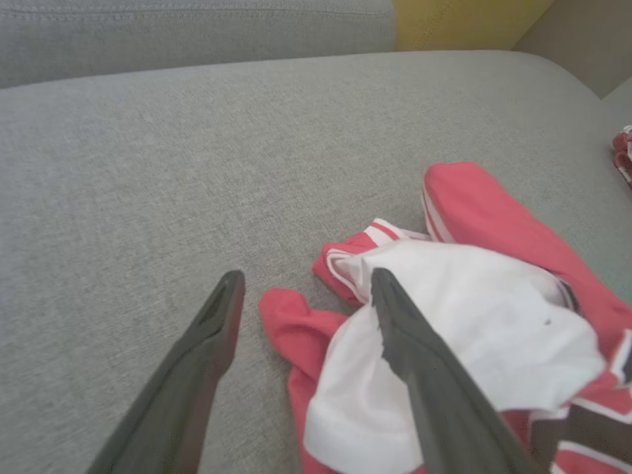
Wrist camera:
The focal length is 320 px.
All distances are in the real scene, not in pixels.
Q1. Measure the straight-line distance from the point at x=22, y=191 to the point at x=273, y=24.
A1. They're about 33.3 cm apart.

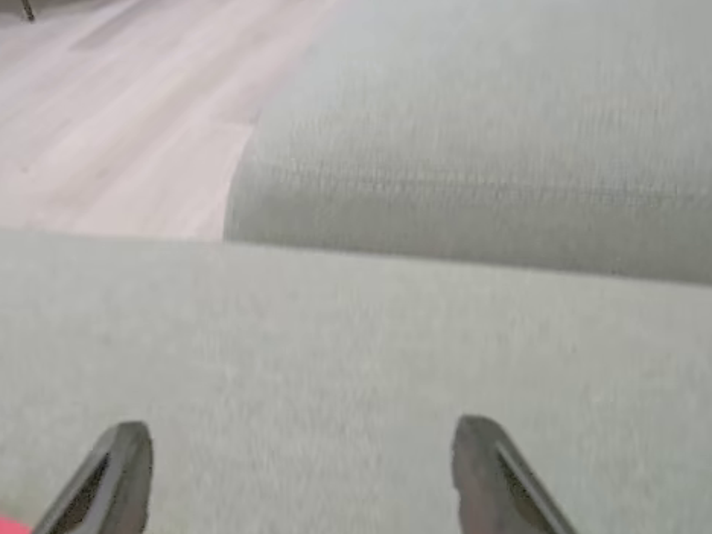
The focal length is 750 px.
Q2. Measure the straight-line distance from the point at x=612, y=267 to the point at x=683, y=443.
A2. They're about 23.0 cm apart.

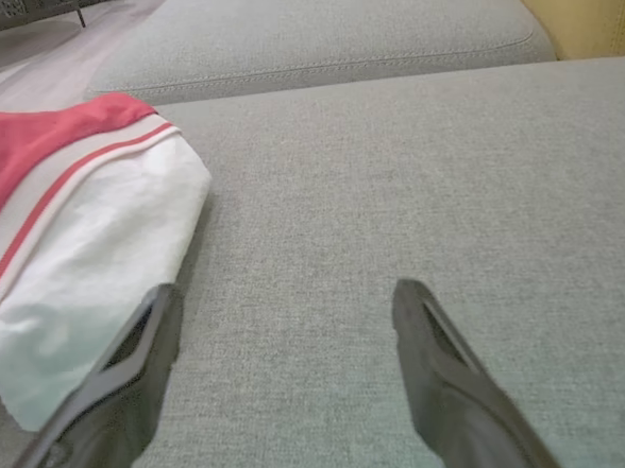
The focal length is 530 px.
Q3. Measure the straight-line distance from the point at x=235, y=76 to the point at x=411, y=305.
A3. They're about 54.0 cm apart.

